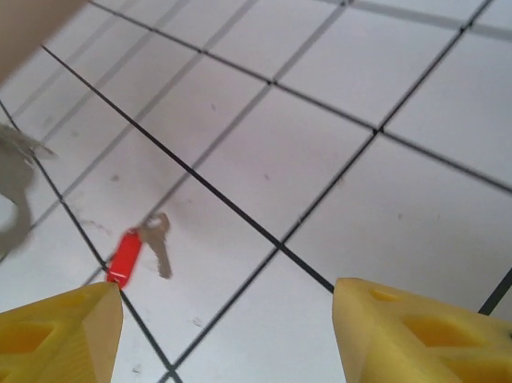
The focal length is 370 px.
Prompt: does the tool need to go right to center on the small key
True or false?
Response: false

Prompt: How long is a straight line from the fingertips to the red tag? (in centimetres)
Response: about 20.1 cm

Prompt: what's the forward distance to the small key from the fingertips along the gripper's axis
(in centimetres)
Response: about 15.9 cm

